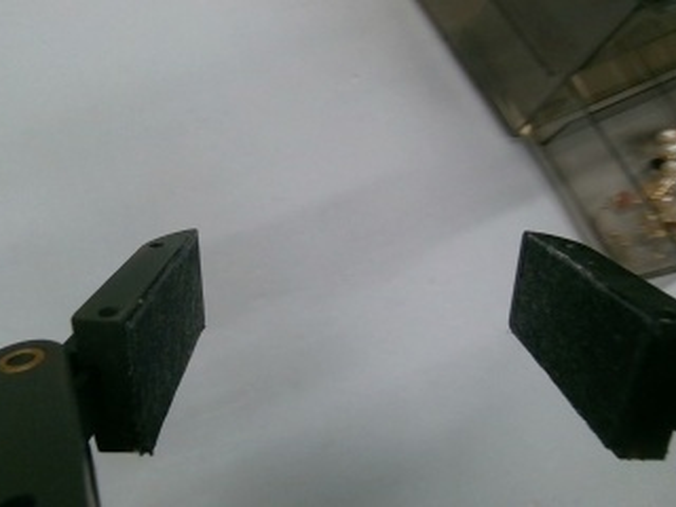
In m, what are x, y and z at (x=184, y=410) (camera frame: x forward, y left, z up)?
(0.149, 0.051, -0.052)

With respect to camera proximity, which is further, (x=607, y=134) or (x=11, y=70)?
(x=607, y=134)

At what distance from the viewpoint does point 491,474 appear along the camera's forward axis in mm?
157

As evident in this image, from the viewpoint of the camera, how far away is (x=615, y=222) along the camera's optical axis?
0.631ft

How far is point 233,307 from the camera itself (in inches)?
6.39

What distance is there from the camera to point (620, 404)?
7.5 centimetres

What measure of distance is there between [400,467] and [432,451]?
0.012 m

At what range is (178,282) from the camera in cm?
8.7

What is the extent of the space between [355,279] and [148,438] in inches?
4.25

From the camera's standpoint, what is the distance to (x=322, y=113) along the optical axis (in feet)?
0.633

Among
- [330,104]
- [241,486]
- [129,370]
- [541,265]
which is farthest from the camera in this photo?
[330,104]

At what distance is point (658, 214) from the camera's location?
0.196m

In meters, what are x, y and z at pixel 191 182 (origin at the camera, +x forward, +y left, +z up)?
(0.175, 0.057, 0.027)

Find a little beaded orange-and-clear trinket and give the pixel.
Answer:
(674, 184)

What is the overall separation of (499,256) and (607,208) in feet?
0.173

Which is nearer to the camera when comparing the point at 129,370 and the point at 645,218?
the point at 129,370

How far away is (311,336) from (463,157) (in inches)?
3.90

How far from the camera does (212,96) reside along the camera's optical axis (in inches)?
7.41
